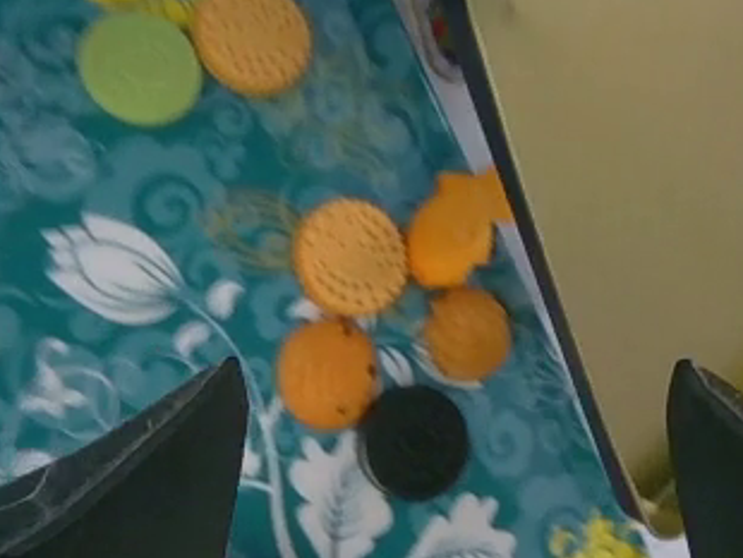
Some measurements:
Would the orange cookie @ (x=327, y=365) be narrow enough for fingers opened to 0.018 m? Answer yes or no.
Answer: no
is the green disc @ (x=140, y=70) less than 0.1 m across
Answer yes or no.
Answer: yes
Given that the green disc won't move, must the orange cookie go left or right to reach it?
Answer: left
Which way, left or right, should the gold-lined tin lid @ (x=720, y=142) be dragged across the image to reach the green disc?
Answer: left
